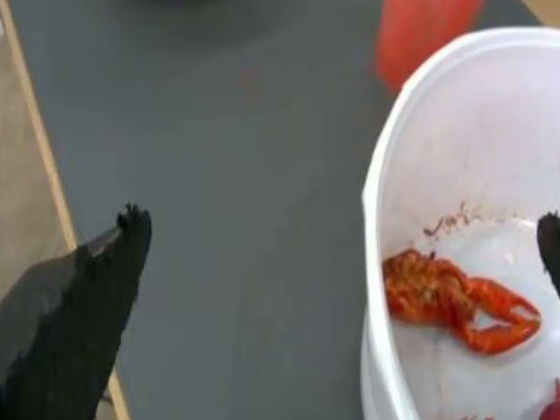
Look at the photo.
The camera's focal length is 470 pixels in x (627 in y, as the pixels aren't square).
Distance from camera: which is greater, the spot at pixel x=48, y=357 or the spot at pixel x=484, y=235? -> spot at pixel x=484, y=235
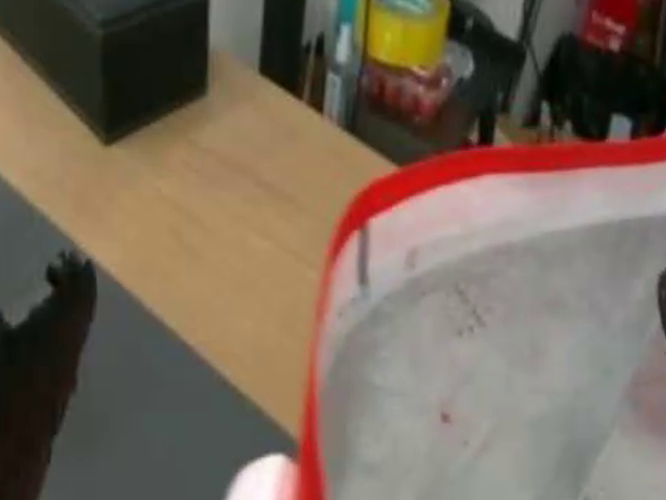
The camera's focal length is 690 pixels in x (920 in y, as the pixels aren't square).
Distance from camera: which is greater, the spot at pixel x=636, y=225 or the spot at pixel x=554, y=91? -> spot at pixel x=554, y=91
